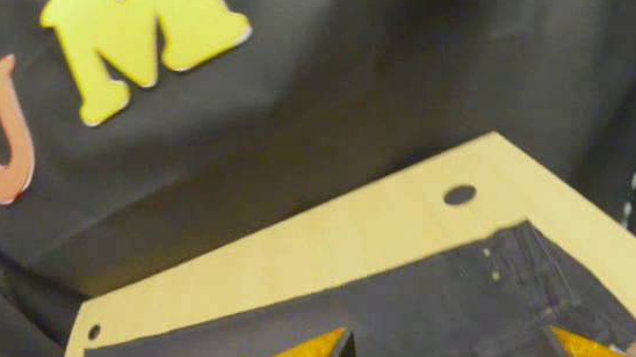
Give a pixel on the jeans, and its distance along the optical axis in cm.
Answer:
(441, 336), 32.2 centimeters
